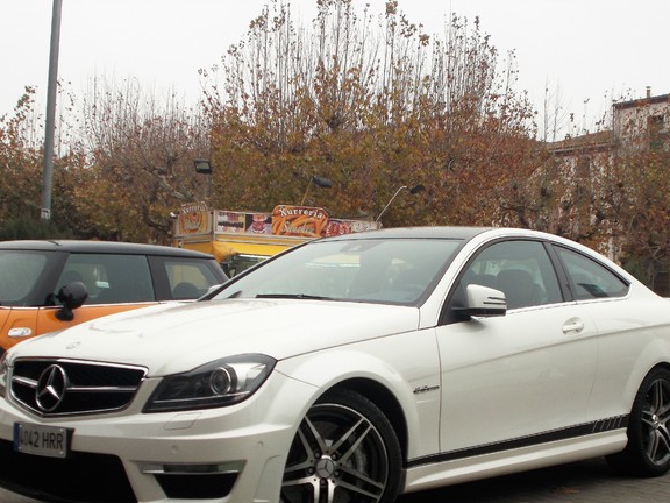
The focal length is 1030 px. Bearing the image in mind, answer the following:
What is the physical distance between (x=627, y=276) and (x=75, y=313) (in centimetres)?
393

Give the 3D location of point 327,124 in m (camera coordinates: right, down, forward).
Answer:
(-0.23, -3.87, 31.35)

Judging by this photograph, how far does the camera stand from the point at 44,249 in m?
7.87

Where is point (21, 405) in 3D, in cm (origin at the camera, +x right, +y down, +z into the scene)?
(-141, 69, 465)

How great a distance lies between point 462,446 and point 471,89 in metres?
29.4

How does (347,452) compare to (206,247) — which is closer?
(347,452)

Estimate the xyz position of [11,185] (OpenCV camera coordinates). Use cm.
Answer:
(-1439, -292, 4594)

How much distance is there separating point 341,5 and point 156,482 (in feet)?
97.2

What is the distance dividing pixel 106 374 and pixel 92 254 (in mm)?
3810

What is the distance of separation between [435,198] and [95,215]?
1665 cm

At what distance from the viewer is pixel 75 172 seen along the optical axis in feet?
151

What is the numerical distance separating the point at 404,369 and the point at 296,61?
28718 millimetres

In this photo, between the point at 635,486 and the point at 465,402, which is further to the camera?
the point at 635,486

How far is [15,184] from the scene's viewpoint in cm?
4603

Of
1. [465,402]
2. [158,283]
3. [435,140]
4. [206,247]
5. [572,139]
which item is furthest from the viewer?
[572,139]

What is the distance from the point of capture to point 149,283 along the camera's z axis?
27.5ft

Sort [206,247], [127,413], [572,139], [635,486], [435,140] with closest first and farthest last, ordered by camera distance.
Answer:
1. [127,413]
2. [635,486]
3. [206,247]
4. [435,140]
5. [572,139]

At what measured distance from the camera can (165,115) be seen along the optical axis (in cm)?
4091

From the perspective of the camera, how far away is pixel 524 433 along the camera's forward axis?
5.50 meters

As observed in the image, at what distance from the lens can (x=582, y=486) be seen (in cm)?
636

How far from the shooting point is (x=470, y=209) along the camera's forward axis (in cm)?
3204

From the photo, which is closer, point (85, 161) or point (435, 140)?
point (435, 140)

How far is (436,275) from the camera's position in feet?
17.8
